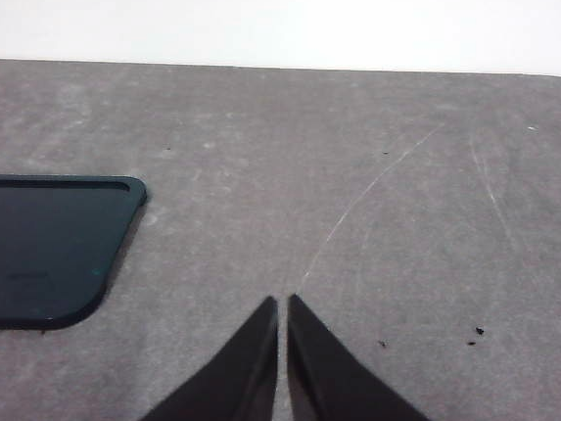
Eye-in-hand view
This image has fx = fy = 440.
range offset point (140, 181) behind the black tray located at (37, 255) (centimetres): 7.7
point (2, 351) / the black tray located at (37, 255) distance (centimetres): 7.8
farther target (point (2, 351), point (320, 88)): point (320, 88)
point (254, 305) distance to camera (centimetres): 27.8
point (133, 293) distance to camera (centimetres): 28.3
